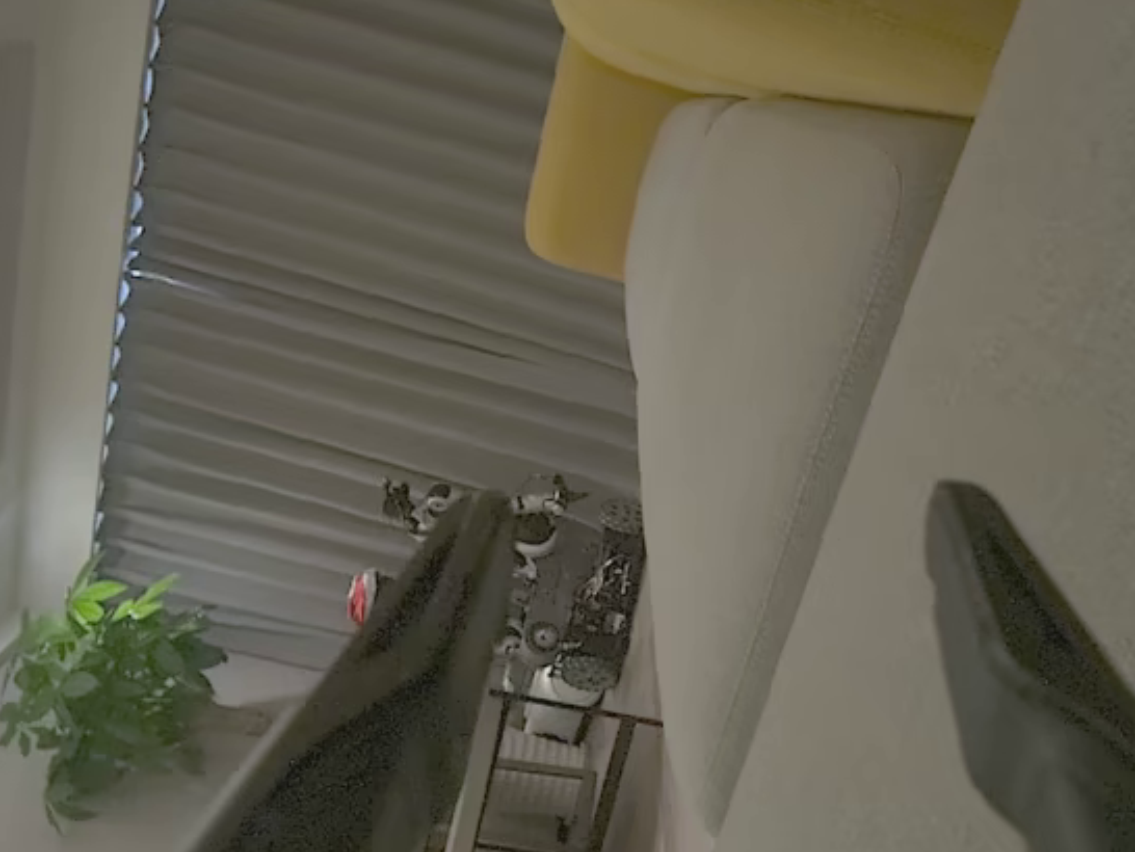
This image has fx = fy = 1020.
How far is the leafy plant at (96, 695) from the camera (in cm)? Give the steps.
True size ≈ 73.4 cm
Edges: (17, 746), (205, 626)
Apparent size = √((205 - 17)² + (746 - 626)²) = 223 px
Distance = focal length · true size / apparent size = 1020 · 73.4 / 223 = 335.7 cm
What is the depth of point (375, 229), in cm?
376.4
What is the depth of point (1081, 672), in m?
0.08
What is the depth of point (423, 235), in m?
3.79
